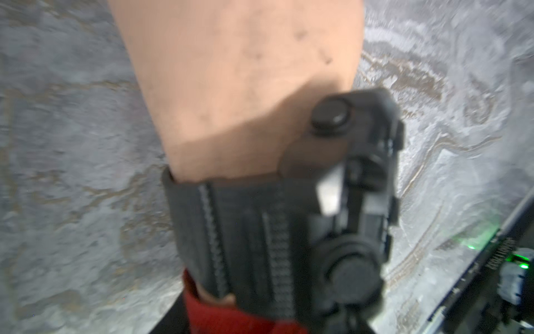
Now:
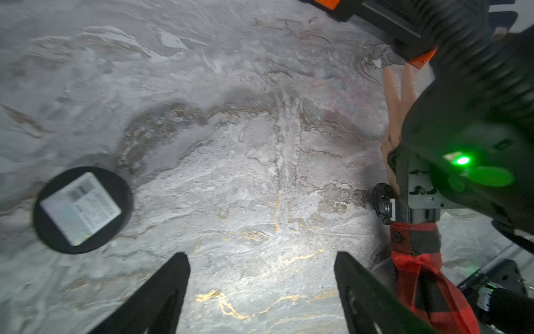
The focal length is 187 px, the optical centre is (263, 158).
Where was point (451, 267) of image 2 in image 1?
[455, 245]
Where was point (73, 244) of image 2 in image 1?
out of view
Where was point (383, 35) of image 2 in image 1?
out of view
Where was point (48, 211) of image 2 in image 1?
out of view
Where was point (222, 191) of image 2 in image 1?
out of view
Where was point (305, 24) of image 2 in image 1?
out of view
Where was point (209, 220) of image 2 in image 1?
out of view
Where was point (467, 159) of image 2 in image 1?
moved
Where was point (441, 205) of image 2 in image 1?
moved
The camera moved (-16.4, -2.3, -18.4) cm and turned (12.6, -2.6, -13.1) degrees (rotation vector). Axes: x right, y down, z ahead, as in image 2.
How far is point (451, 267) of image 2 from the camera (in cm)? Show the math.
Same point in image 1: (455, 245)
Lens distortion: small, but non-square pixels can throw off triangulation
Estimated depth ≈ 32.7 cm
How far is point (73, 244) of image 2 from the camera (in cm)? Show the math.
Same point in image 1: out of view, so can't triangulate
Estimated depth ≈ 18.4 cm
